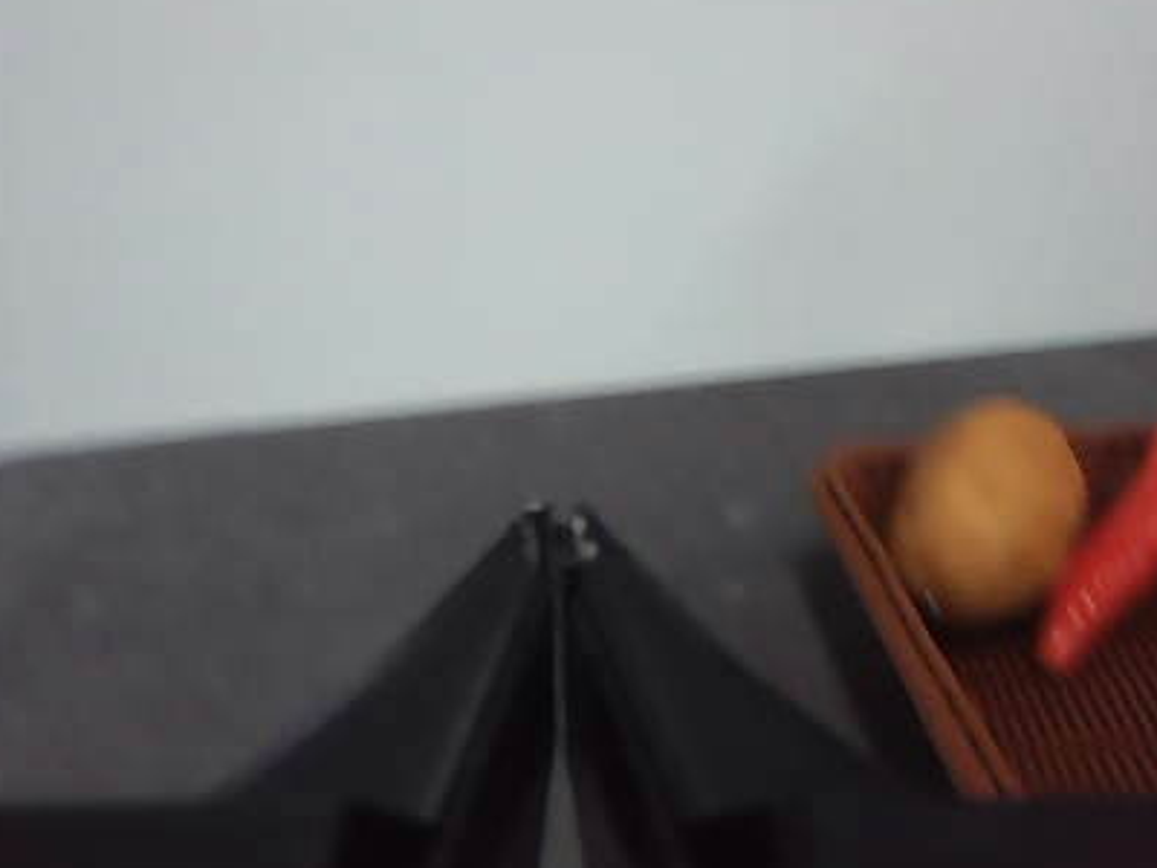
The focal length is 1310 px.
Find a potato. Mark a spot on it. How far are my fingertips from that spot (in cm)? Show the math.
Where the fingertips would meet: pixel (556, 550), depth ≈ 13.3 cm
Potato: pixel (993, 499), depth ≈ 46.9 cm
Forward = object depth - fingertip depth = 46.9 - 13.3 = 33.6 cm
Right of the fingertips ≈ 15.5 cm
Down from the fingertips ≈ 4.9 cm
Straight-line distance = sqrt(forward^2 + right^2 + down^2) = sqrt(33.6^2 + 15.5^2 + 4.9^2) = 37.3 cm
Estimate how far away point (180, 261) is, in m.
0.772
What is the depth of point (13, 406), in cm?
78.9
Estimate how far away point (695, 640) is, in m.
0.101
